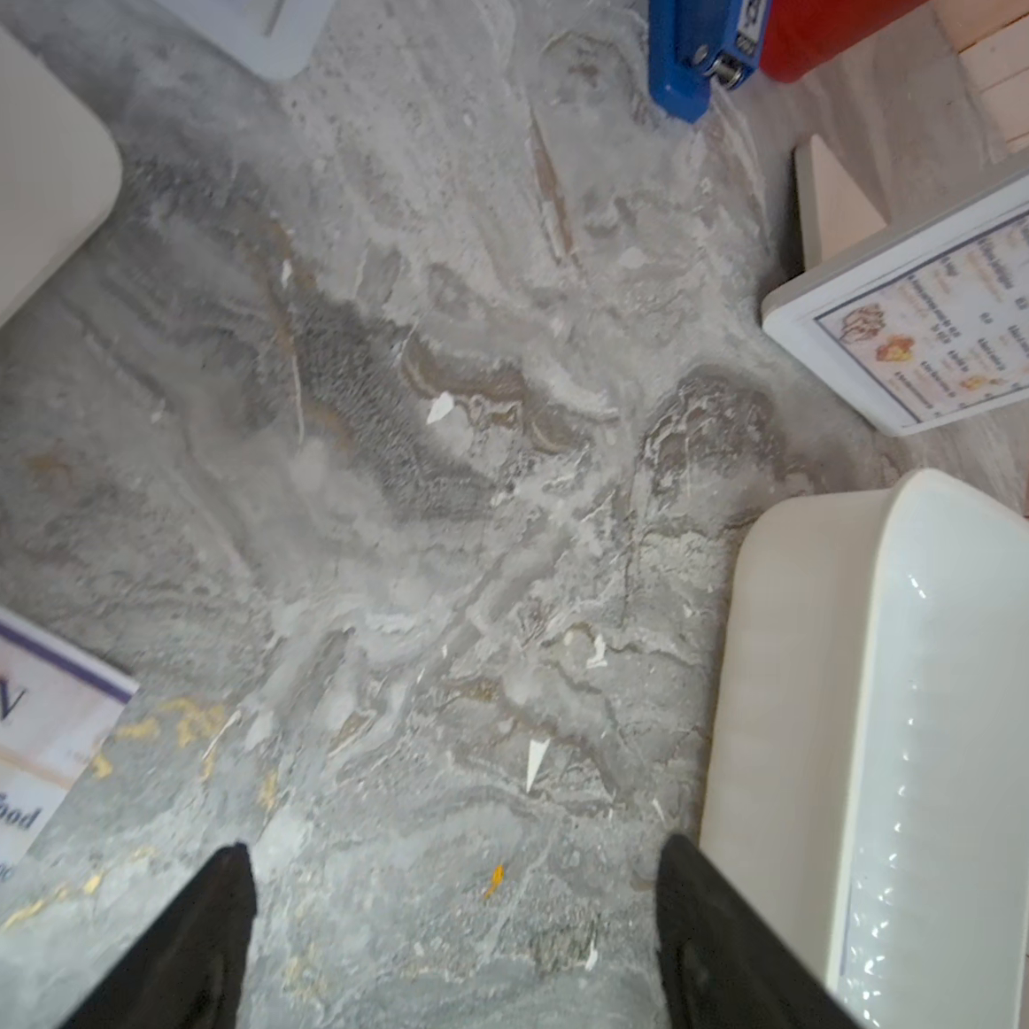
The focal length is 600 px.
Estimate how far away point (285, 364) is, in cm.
17.3
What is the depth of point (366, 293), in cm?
18.6
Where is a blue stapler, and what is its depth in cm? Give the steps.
Pixel: (707, 18)
Endpoints: (648, 52), (759, 52)
Size in the image = 759 - 648 = 111 px
True size ≈ 4.2 cm
Distance from the camera = focal length · true size / size in the image = 600 · 4.2 / 111 = 22.7 cm
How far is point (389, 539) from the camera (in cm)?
19.3
